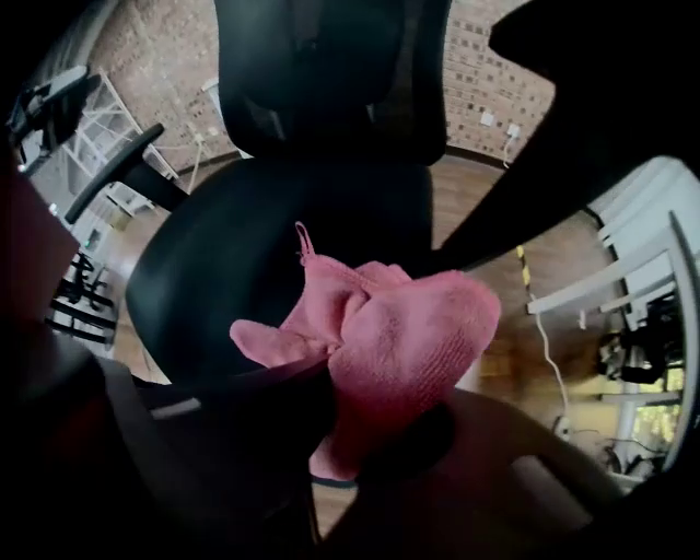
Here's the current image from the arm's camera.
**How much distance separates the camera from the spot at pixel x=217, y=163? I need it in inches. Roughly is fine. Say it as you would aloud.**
Fifty-three inches

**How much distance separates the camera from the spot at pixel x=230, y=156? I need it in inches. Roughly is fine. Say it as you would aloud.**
Fifty-one inches

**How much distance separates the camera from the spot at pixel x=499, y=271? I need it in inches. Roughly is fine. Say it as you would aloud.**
Twenty-five inches

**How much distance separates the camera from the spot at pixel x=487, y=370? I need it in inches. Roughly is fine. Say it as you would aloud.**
Nineteen inches

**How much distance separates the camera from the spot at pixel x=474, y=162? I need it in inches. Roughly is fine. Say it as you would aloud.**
Thirty-nine inches

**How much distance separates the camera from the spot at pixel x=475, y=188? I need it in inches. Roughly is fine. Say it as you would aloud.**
Thirty-four inches

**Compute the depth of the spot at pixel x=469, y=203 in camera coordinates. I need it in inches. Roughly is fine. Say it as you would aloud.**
Thirty-two inches

